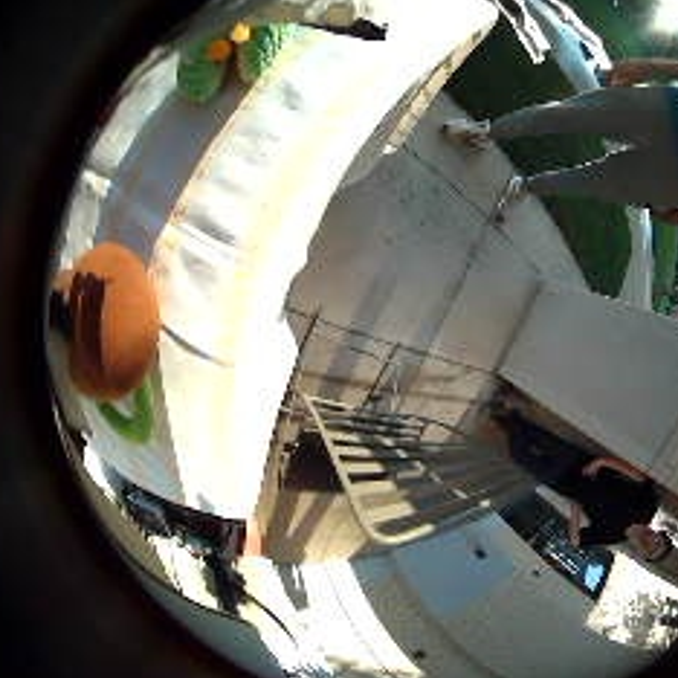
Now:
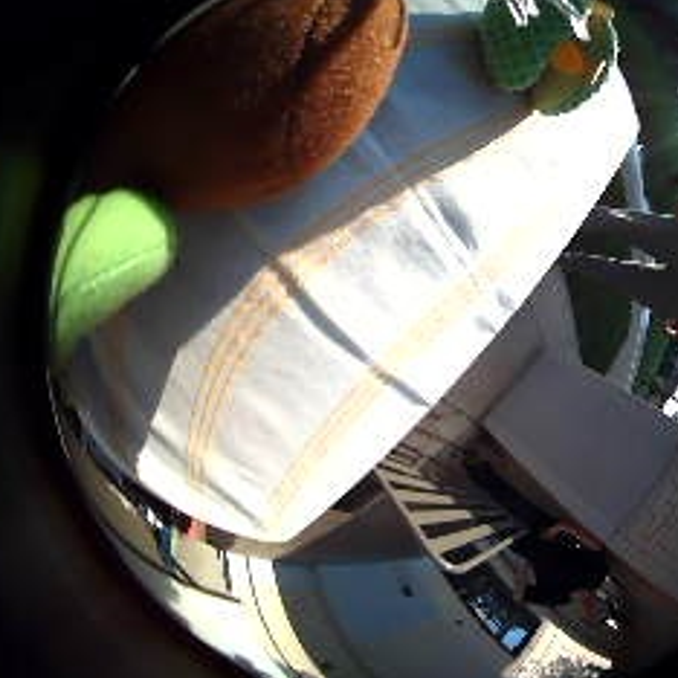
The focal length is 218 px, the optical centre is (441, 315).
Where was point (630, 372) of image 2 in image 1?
[646, 288]
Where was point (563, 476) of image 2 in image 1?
[591, 410]
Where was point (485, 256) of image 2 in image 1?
[230, 236]
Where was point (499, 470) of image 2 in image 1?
[529, 416]
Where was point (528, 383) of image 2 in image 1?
[535, 323]
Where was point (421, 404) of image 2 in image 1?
[250, 376]
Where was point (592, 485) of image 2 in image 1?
[622, 414]
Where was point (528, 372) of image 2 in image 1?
[533, 312]
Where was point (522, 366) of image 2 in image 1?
[525, 307]
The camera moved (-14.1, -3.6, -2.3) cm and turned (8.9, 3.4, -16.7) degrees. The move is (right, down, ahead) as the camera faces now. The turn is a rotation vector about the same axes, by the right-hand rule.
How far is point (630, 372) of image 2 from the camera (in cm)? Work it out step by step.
Match in image 1: (646, 288)
Lens distortion: too large to triangulate
Estimated depth ≈ 311.5 cm
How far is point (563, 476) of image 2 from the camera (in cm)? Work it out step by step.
Match in image 1: (591, 410)
Lens distortion: too large to triangulate
Estimated depth ≈ 101.0 cm
